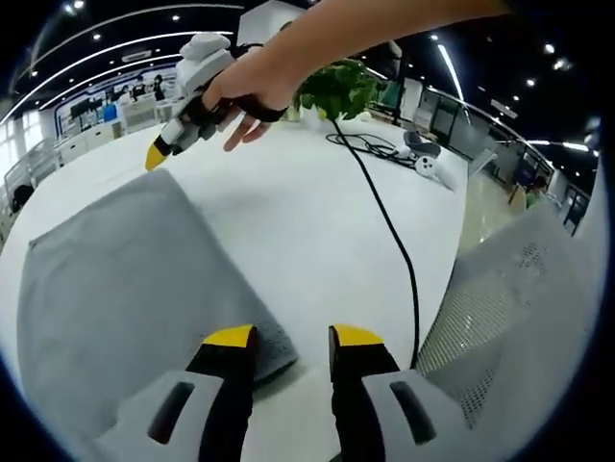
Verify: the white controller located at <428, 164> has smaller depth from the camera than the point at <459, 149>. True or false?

true

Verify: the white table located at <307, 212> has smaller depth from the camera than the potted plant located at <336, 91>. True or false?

true

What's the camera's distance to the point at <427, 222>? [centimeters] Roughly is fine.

30 cm

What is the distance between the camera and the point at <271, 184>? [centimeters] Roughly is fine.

31 cm

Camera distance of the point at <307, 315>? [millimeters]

158 mm

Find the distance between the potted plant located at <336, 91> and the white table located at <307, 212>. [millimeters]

516 mm

